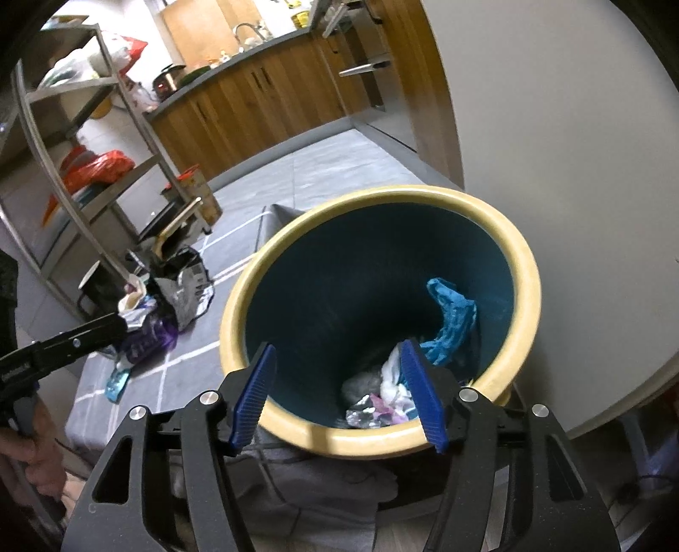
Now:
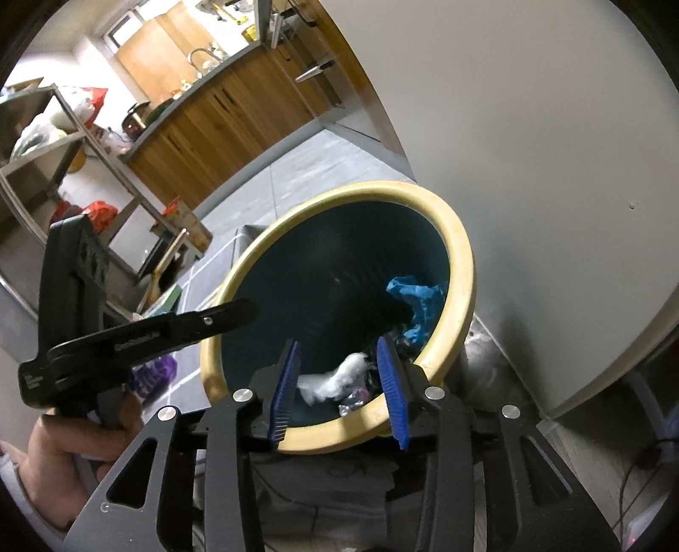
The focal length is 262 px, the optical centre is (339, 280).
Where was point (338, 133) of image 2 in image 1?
[367, 135]
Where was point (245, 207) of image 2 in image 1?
[260, 189]
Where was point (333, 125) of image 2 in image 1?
[365, 126]
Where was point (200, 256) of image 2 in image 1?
[207, 229]
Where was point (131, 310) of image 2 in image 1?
[129, 270]
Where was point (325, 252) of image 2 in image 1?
[365, 246]
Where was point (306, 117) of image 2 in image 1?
[337, 113]
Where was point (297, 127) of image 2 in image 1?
[326, 121]
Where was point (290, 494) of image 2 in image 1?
[291, 496]
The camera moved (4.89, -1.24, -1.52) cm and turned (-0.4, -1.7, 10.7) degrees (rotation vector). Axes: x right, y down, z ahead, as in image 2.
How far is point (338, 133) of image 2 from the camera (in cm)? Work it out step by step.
Same point in image 1: (367, 135)
Lens distortion: too large to triangulate
Estimated depth ≈ 125.6 cm
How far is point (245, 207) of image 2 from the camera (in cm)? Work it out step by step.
Same point in image 1: (260, 189)
Lens distortion: too large to triangulate
Estimated depth ≈ 129.5 cm
